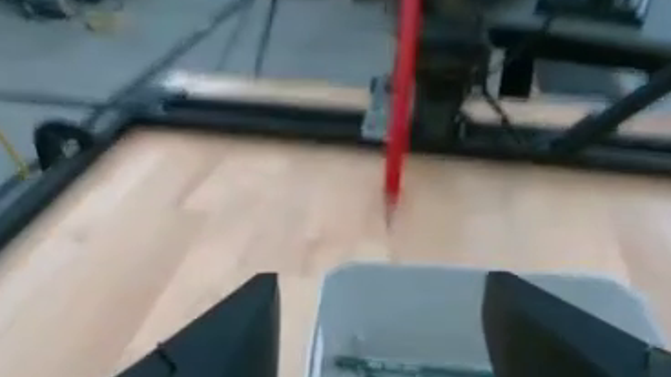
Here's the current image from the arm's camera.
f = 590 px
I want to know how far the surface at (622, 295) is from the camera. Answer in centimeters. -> 35.7
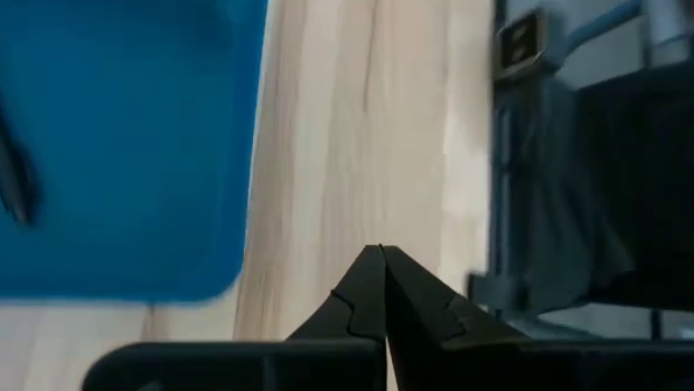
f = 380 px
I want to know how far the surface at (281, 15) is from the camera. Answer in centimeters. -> 26.7
